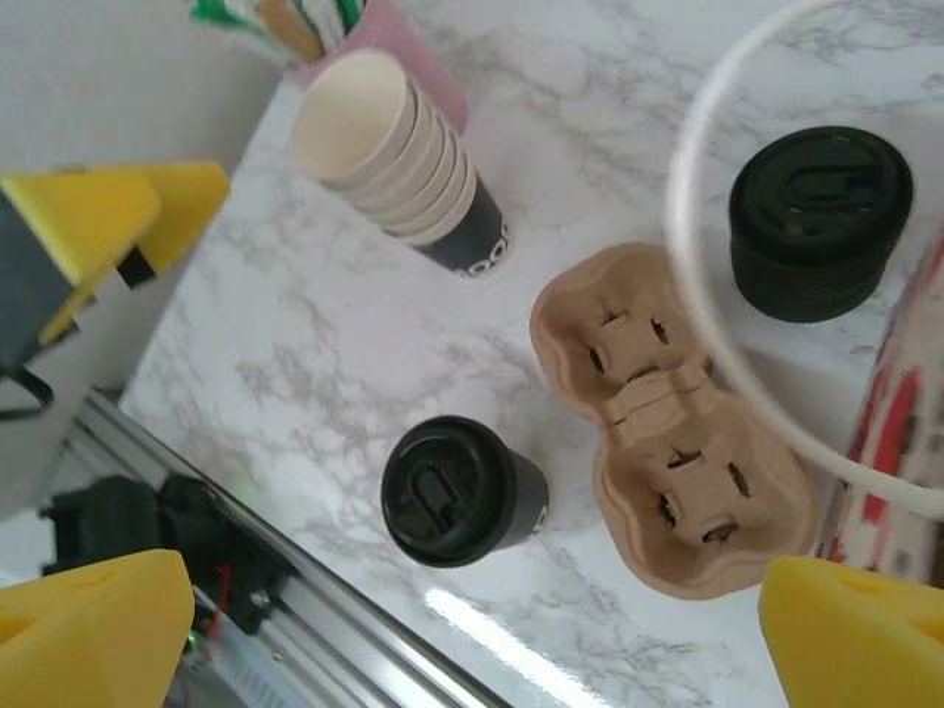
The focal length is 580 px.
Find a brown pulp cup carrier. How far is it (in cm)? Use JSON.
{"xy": [705, 497], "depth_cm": 34.7}
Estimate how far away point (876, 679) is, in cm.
6.8
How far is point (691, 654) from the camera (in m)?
0.36
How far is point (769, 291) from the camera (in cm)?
35.9
